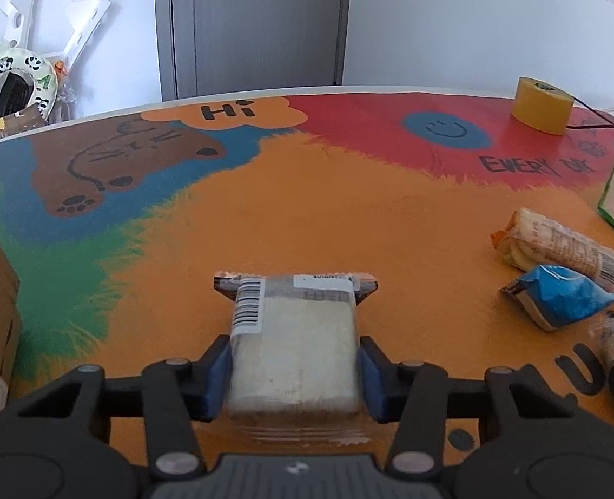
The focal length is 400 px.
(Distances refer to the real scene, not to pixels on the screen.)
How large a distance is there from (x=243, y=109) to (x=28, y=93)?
4.346 feet

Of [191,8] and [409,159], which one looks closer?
[409,159]

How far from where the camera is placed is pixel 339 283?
0.503 feet

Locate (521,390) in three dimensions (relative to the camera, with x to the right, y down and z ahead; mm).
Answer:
(54, 35, 86)

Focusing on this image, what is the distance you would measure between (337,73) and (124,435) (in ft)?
6.398

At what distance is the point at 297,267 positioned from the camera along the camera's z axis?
0.697 ft

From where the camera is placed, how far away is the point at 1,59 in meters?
0.979

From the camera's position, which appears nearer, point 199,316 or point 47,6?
point 199,316

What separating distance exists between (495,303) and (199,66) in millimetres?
1724

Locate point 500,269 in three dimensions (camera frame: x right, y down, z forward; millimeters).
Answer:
(115, 12, 220)

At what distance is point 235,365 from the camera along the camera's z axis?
12.6 cm

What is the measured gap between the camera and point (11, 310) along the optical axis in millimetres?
133

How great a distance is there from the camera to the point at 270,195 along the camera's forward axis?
26.3cm

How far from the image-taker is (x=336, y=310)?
0.471 ft

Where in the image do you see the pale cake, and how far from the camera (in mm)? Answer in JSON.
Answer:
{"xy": [295, 353], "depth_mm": 130}

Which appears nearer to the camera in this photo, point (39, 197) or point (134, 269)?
point (134, 269)

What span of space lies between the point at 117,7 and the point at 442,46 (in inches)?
49.41

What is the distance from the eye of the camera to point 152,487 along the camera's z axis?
52 mm
